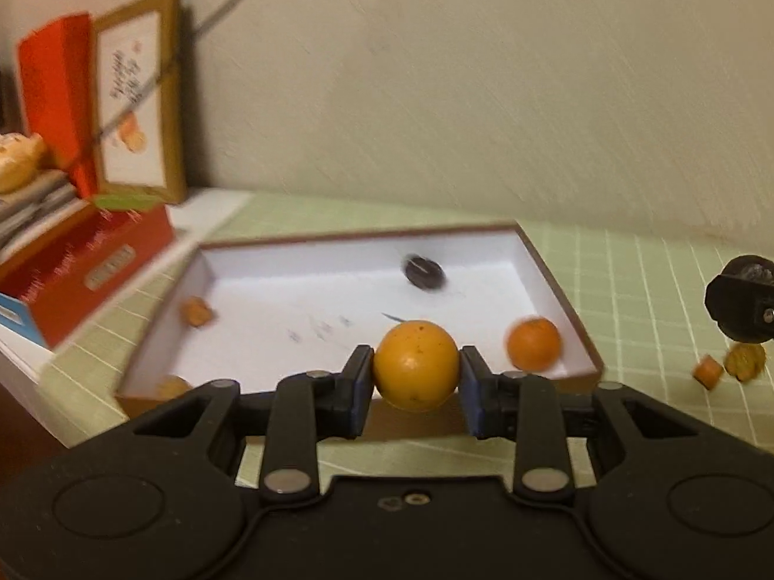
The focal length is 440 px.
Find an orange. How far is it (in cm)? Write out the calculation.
Position in the image: (416, 358)
Endpoints: (416, 320), (416, 411)
Size in pixels = 411 - 320 = 91 px
Actual size ≈ 3.0 cm
Depth = focal length × actual size / size in pixels = 440 × 3.0 / 91 = 14.5 cm
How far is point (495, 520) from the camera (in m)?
0.05
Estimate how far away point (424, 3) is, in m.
0.45
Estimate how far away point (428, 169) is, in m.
0.55
